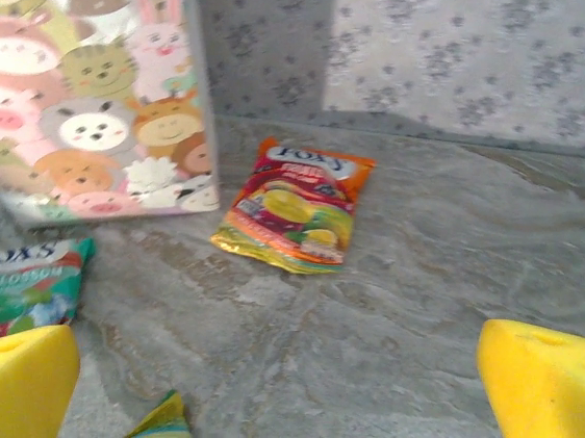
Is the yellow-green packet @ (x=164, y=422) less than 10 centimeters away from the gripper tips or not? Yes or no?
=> no
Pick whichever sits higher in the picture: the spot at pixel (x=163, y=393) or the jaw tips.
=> the jaw tips
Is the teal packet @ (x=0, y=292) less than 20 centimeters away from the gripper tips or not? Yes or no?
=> no
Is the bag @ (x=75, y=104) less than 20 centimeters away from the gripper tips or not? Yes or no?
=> no
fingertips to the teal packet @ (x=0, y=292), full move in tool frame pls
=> left: 23.6 centimeters, down: 15.7 centimeters, forward: 20.7 centimeters
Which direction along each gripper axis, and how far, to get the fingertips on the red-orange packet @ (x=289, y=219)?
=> right: 1.5 centimeters, down: 12.4 centimeters, forward: 27.8 centimeters
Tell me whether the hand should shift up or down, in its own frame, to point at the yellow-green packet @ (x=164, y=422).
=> down
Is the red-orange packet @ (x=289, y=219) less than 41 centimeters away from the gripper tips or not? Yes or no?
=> yes
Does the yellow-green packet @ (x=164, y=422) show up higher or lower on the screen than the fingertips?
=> lower
